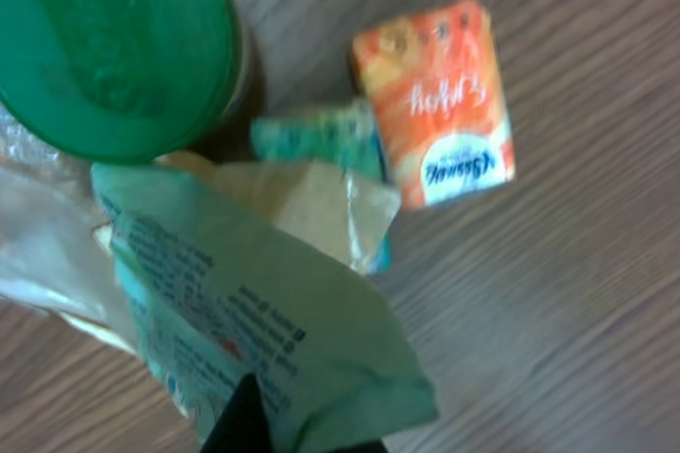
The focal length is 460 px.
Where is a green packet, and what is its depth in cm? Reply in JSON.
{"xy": [248, 305], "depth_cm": 8.6}
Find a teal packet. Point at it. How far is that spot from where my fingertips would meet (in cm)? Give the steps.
Where the fingertips would meet: pixel (307, 399), depth ≈ 9.5 cm
Teal packet: pixel (330, 135), depth ≈ 18.4 cm
Ahead = object depth − fingertip depth = 18.4 − 9.5 = 8.9 cm
Right of the fingertips ≈ 0.9 cm
Down from the fingertips ≈ -7.4 cm
Straight-line distance = √(ahead² + right² + down²) = √(8.9² + 0.9² + (-7.4)²) = 11.6 cm
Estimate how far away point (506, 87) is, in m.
0.208
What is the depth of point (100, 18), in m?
0.113
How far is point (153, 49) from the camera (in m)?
0.117
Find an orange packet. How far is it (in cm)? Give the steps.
Location: (426, 65)
Edges: (414, 15), (468, 192)
Apparent size = √((468 − 414)² + (192 − 15)²) = 185 px
Physical size ≈ 7.5 cm
Depth = focal length × physical size / apparent size = 460 × 7.5 / 185 = 18.6 cm
